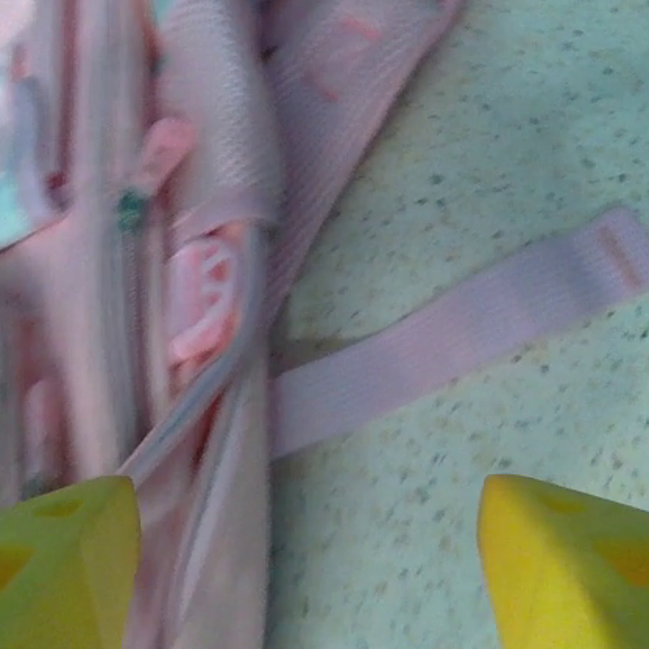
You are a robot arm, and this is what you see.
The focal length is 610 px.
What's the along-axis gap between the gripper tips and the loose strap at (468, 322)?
Something like 0.104 meters.
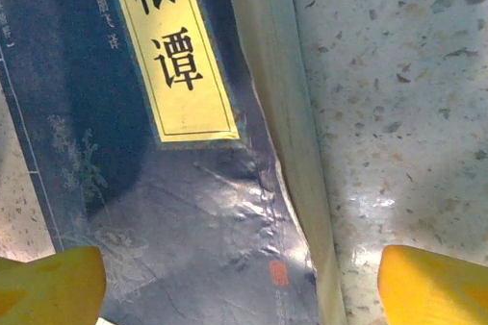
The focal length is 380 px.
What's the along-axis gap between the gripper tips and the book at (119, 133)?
Something like 0.045 meters.
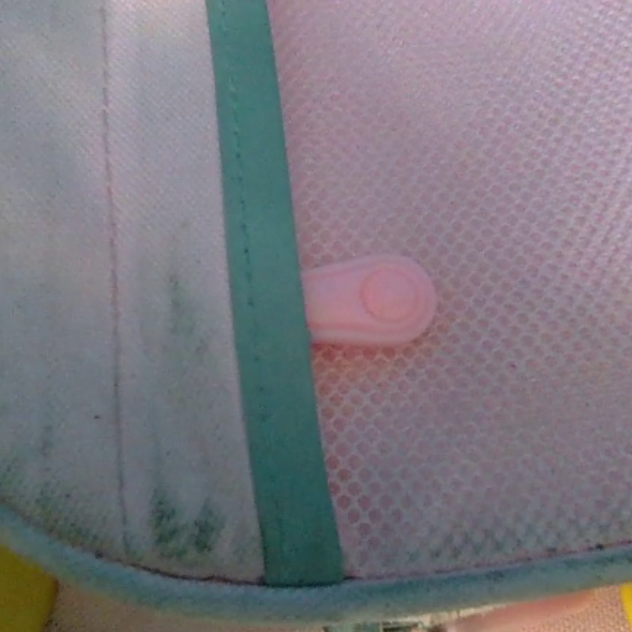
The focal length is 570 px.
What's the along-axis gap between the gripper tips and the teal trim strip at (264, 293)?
Something like 0.015 meters.
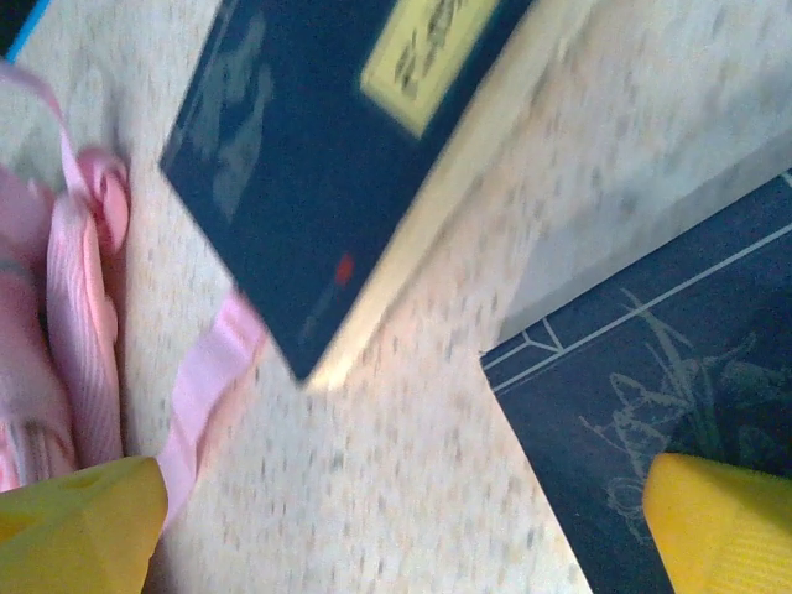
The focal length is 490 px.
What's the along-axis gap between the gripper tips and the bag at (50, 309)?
Something like 0.138 meters.
